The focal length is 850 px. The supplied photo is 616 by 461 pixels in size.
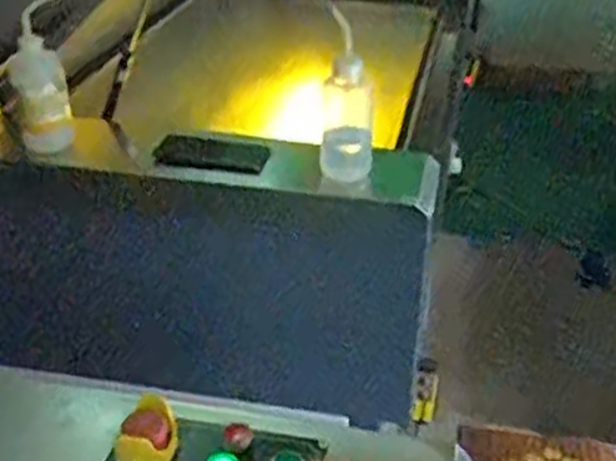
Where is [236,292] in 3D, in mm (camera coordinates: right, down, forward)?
(-117, 100, 1379)

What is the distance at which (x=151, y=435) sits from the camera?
751 mm

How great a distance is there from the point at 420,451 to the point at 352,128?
60.0 centimetres

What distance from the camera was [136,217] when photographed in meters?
1.340

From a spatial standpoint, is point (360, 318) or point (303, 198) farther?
point (360, 318)

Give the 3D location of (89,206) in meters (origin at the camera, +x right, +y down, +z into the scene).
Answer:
(-0.347, -0.039, 1.347)

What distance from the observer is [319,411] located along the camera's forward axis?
4.738 ft

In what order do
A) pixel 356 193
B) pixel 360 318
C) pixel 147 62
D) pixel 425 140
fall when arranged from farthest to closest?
pixel 425 140 → pixel 147 62 → pixel 360 318 → pixel 356 193

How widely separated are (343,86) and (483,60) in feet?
5.136

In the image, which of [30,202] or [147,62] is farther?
[147,62]

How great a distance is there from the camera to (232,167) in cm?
122.3

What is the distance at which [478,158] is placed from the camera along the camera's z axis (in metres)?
2.898

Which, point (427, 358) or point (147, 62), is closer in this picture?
point (427, 358)

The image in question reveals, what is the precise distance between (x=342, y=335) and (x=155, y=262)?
0.328m

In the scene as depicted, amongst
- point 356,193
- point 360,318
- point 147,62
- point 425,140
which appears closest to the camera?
point 356,193

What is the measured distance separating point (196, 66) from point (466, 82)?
1027mm

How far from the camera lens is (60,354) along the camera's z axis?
1.502 meters

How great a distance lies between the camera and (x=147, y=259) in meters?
1.385

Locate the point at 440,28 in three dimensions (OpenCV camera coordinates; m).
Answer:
(0.363, -0.555, 2.300)

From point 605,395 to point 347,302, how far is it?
97.2cm

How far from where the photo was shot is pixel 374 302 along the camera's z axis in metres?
1.299

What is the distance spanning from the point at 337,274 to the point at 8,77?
56.6cm

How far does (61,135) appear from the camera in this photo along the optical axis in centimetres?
127.0
